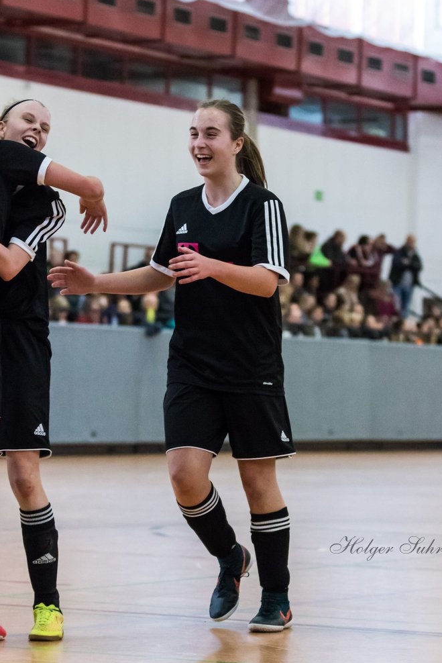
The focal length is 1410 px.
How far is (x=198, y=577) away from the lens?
654 cm

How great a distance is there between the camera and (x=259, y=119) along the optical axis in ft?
87.7

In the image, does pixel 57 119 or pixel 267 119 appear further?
pixel 267 119

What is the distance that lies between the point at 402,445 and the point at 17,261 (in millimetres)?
18079

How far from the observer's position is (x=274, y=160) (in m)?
27.0

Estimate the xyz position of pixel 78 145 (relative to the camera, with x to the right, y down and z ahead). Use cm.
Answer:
(-234, -303, 2313)

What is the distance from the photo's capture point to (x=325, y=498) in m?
11.3

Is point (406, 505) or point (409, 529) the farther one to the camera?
point (406, 505)

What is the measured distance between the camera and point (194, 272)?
15.5 ft

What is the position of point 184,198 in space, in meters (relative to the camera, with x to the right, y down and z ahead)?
(-0.14, -0.51, 5.41)

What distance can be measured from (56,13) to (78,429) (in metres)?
7.37

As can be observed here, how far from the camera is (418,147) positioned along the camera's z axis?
3078cm

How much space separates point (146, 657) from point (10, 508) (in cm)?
529

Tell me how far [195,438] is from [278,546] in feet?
1.75

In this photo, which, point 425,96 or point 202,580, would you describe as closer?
point 202,580

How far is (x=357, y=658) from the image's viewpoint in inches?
179

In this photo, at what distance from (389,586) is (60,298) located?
1179 centimetres

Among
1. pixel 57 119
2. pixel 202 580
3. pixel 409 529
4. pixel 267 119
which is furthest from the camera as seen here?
pixel 267 119

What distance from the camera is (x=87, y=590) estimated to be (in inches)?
237

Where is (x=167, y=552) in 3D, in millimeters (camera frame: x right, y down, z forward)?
(-284, 1170, 7486)

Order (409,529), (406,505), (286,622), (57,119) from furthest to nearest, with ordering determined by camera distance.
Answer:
(57,119)
(406,505)
(409,529)
(286,622)

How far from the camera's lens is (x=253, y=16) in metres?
24.3

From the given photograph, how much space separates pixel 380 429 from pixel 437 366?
5.22 feet
